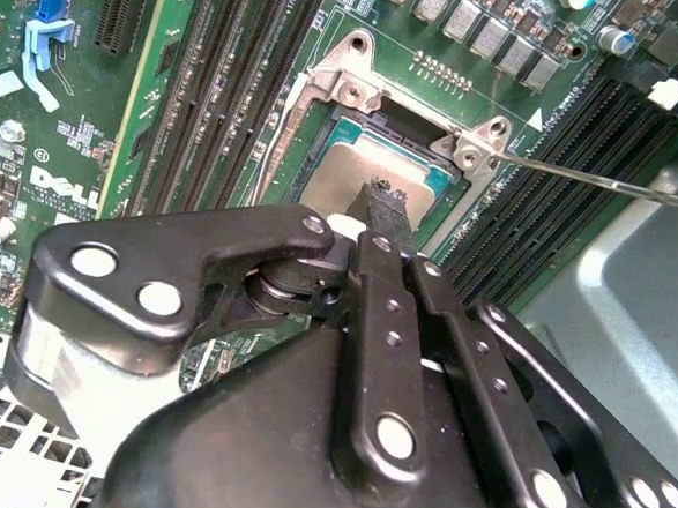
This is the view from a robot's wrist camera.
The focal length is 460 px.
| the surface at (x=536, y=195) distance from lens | 168 mm |
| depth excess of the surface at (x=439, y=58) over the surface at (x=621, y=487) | 61 mm |
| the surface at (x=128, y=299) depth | 66 mm |
